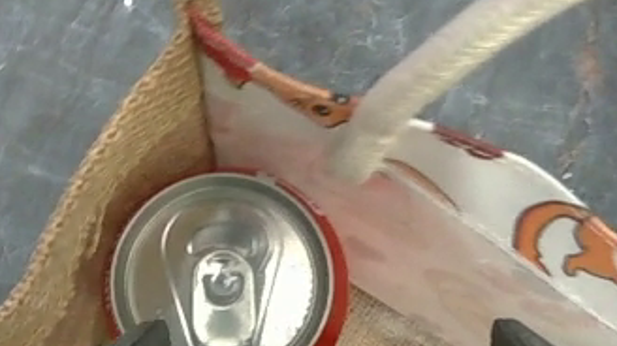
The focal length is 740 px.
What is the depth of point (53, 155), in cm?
29.4
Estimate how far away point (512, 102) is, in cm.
31.7
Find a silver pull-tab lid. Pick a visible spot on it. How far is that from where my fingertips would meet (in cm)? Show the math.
Where the fingertips would meet: at (326, 332), depth ≈ 14.9 cm
Silver pull-tab lid: at (221, 256), depth ≈ 17.9 cm
Ahead = object depth - fingertip depth = 17.9 - 14.9 = 3.0 cm
Right of the fingertips ≈ -2.6 cm
Down from the fingertips ≈ -1.4 cm
Total distance = sqrt(ahead^2 + right^2 + down^2) = sqrt(3.0^2 + (-2.6)^2 + (-1.4)^2) = 4.2 cm
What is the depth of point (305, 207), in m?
0.19
